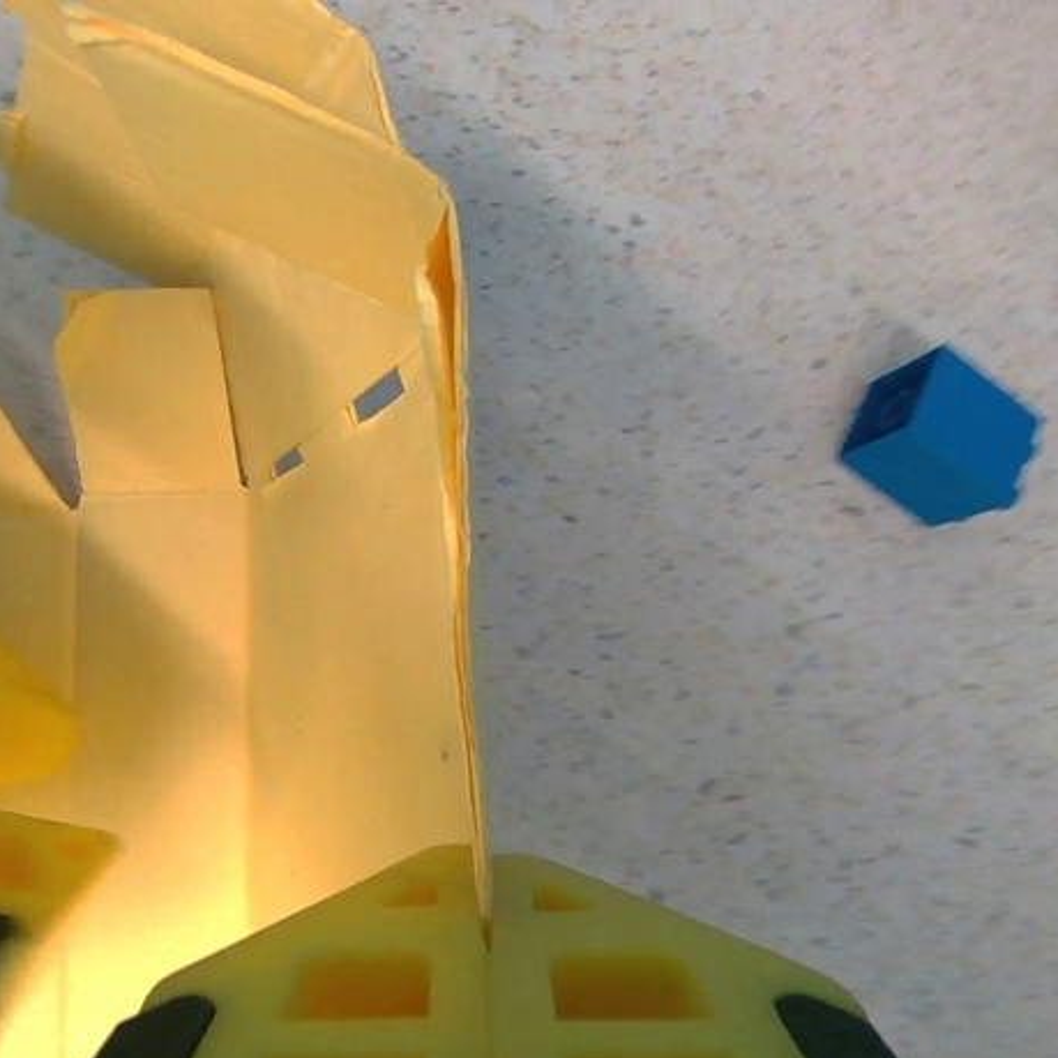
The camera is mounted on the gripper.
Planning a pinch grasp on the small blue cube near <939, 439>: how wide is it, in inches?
That'd be about 2.0 inches.

